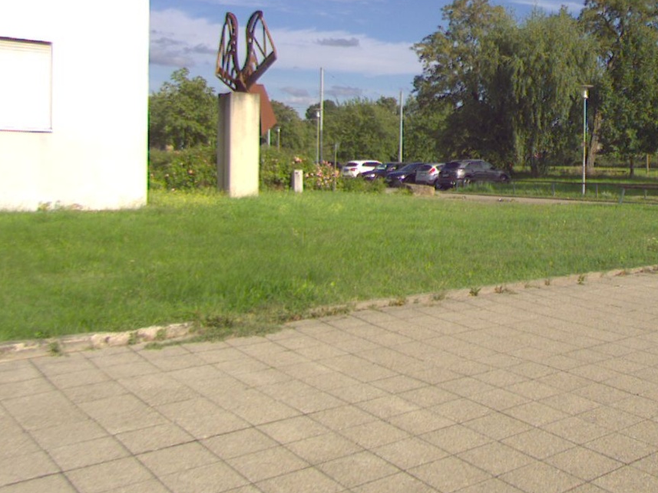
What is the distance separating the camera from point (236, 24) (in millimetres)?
18502

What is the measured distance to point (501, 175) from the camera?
41958 millimetres

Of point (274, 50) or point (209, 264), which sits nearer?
point (209, 264)

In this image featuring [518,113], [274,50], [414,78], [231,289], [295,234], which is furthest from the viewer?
[414,78]

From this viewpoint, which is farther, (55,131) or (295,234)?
(55,131)

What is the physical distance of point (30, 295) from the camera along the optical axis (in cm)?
690

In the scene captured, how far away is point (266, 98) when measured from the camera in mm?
18614

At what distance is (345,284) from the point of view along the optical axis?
7243mm

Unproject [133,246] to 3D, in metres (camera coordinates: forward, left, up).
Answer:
(9.51, 2.19, 0.03)

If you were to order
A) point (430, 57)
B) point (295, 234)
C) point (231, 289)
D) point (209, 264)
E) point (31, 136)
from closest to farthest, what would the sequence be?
point (231, 289) → point (209, 264) → point (295, 234) → point (31, 136) → point (430, 57)

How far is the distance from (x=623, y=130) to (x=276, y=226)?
35.9m

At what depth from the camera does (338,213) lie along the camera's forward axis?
13.7 meters

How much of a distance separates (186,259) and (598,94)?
4195 centimetres

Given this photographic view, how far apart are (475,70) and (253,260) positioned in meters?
50.4

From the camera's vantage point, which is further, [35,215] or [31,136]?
[31,136]

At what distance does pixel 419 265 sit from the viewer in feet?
27.8

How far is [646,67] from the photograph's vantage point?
1661 inches

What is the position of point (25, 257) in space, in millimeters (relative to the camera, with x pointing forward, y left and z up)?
(8466, 2970, -70)

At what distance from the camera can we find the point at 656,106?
42126 mm

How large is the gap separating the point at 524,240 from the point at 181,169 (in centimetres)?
1633

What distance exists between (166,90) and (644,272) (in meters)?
37.0

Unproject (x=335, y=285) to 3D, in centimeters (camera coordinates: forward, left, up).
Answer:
(727, -9, -35)

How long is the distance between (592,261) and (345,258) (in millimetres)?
2909
